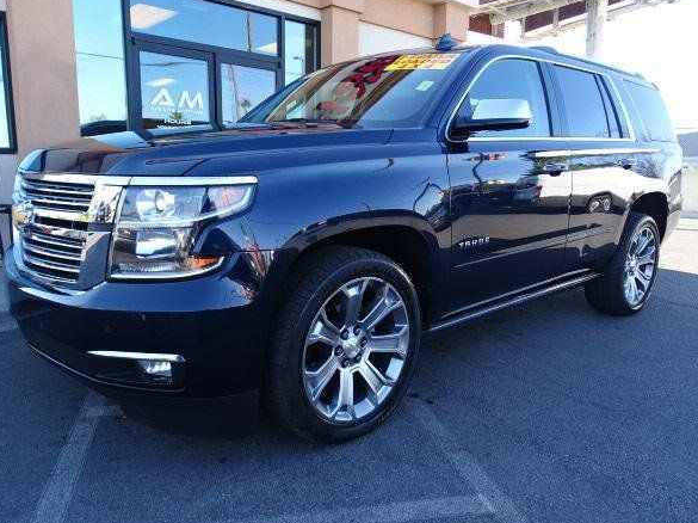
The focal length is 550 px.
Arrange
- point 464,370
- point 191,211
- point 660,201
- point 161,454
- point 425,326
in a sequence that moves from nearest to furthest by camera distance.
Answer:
point 191,211
point 161,454
point 425,326
point 464,370
point 660,201

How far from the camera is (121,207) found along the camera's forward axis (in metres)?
1.99

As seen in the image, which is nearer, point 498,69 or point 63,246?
point 63,246

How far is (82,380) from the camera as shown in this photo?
216 cm

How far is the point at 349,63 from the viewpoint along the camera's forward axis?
147 inches

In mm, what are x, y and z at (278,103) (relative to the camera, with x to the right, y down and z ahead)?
(-485, -1088, 3792)

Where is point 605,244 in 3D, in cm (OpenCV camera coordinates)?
(190, -13, 415)

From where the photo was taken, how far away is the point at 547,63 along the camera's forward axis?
365 cm

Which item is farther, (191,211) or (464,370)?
(464,370)

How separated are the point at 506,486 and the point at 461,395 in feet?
2.73

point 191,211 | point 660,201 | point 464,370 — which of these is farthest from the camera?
point 660,201

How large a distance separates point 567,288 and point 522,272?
2.49 feet

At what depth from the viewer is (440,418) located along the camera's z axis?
2.84 metres

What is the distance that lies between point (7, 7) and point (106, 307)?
5334 millimetres

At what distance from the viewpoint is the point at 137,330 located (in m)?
1.95

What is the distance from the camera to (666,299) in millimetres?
5357

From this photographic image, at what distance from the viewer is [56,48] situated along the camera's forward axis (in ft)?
19.1

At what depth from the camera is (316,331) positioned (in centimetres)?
236

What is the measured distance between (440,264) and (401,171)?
1.75 feet

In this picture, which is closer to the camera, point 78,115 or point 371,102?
point 371,102

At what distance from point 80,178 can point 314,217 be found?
36.0 inches

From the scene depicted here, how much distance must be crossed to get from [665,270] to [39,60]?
7.50 meters

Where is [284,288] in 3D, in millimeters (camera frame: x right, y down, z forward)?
(-263, 109, 2254)
